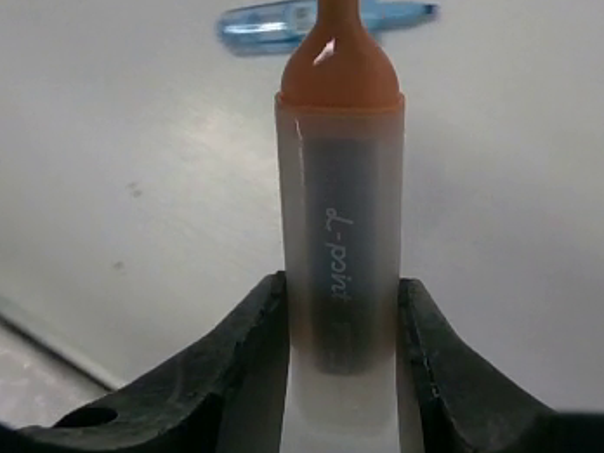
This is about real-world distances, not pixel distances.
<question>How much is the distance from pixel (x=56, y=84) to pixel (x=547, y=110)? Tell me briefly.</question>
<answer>approx 262 mm</answer>
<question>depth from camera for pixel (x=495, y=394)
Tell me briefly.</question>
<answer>About 84 mm from the camera.</answer>
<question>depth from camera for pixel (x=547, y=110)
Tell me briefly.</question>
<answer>Maybe 332 mm.</answer>
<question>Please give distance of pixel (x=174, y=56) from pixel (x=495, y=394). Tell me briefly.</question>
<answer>Roughly 323 mm.</answer>
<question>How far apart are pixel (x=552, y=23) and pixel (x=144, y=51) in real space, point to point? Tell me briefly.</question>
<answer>Approximately 217 mm.</answer>
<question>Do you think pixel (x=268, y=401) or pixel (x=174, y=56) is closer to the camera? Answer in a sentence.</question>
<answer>I'd say pixel (x=268, y=401).</answer>
